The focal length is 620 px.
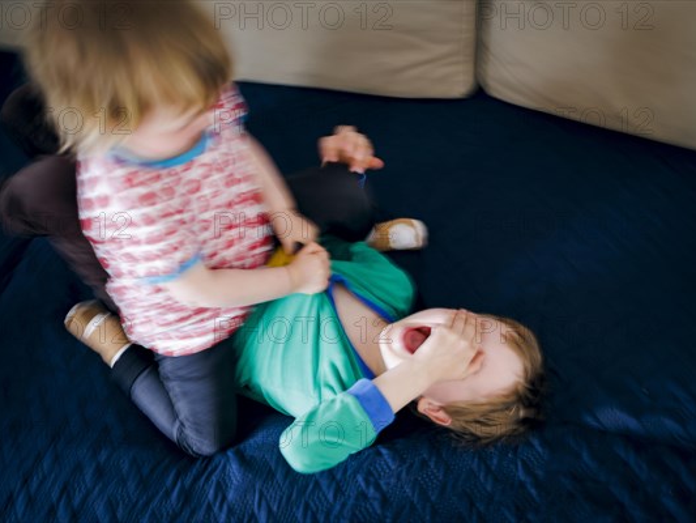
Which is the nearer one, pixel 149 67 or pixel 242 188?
pixel 149 67

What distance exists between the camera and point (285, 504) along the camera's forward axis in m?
0.84

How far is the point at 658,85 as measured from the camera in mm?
1110

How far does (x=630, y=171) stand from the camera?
1.17 meters

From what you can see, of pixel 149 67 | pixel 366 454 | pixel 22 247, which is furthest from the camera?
pixel 22 247

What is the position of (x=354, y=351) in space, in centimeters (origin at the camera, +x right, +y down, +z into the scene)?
(1, 13, 93)

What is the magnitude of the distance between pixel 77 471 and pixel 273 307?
1.17 ft

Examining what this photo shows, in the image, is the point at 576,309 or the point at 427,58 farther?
the point at 427,58

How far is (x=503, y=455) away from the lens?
0.87 meters

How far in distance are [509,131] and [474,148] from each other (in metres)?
0.09

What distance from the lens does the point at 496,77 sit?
50.1 inches

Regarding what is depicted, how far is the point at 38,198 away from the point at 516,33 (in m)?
0.89

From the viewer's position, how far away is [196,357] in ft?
2.94

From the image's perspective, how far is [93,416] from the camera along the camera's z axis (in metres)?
0.93

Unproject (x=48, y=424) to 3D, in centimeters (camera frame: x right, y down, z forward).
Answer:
(-44, 24, 92)

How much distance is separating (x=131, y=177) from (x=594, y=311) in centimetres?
73

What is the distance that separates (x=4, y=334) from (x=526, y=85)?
105 centimetres

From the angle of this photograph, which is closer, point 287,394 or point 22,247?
point 287,394

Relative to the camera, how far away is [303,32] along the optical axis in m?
1.25

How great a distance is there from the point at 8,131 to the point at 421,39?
30.2 inches

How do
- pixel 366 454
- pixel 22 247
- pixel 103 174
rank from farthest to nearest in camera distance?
pixel 22 247 → pixel 366 454 → pixel 103 174

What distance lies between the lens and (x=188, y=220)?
2.62 feet

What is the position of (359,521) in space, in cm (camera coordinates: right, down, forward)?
(2, 34, 82)
